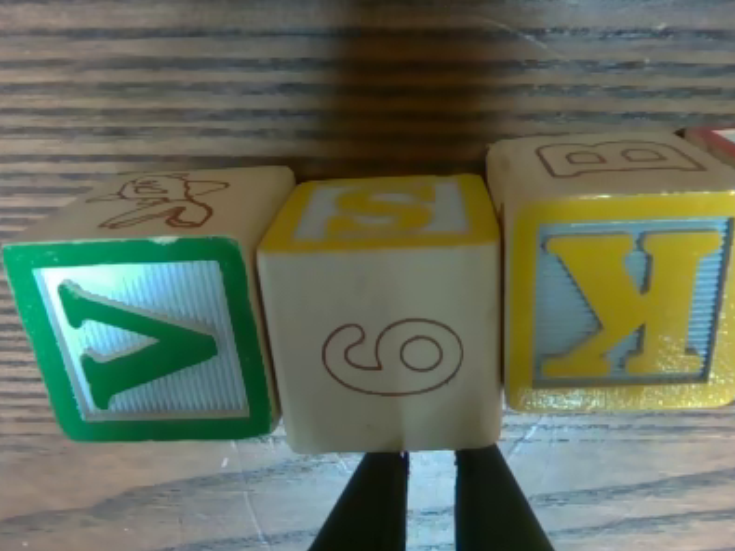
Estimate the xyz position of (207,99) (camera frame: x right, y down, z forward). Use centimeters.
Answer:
(-2.4, -2.7, 9.5)

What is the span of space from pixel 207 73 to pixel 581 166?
0.188 ft

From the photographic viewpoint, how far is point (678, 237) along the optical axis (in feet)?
0.22

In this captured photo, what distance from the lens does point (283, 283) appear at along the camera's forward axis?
0.07m

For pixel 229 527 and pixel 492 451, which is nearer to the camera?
pixel 492 451

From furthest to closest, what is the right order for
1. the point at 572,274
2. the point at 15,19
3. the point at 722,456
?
1. the point at 722,456
2. the point at 15,19
3. the point at 572,274

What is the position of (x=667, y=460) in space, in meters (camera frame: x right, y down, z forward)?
(0.060, 0.037, 0.117)

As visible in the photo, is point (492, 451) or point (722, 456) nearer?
point (492, 451)

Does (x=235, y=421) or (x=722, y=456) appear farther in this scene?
(x=722, y=456)

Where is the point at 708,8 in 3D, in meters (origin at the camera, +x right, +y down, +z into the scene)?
(0.049, -0.039, 0.081)

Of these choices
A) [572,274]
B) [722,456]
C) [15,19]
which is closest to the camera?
[572,274]

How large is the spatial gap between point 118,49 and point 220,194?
2.9 centimetres

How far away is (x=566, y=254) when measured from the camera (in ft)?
0.22

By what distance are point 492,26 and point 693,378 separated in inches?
2.20

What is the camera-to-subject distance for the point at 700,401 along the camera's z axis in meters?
0.07

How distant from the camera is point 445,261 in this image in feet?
0.23

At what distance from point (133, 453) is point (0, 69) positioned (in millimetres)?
75

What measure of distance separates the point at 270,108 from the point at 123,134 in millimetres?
24

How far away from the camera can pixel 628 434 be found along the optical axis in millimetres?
115

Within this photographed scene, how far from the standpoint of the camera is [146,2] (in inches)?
3.53

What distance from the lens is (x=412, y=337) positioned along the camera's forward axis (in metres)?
0.07

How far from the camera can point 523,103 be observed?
9.0 cm

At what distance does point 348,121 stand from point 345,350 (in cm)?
3.8
